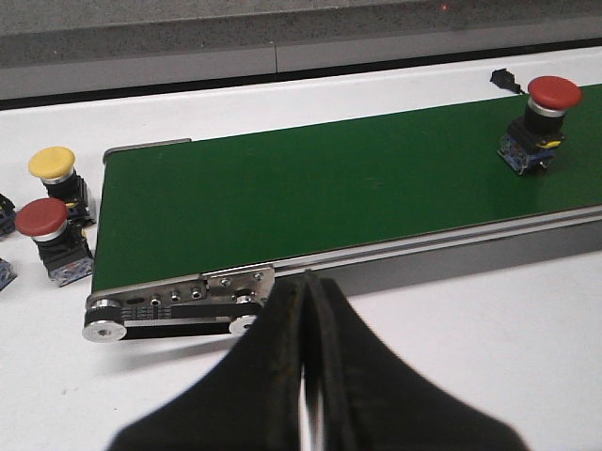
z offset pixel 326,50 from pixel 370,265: 8.1 inches.
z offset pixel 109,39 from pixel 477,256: 4.3 inches.
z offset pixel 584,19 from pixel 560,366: 10.8 inches.
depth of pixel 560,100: 13.7 inches.
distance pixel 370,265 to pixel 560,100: 7.6 inches.
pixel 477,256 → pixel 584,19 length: 16.8 inches.
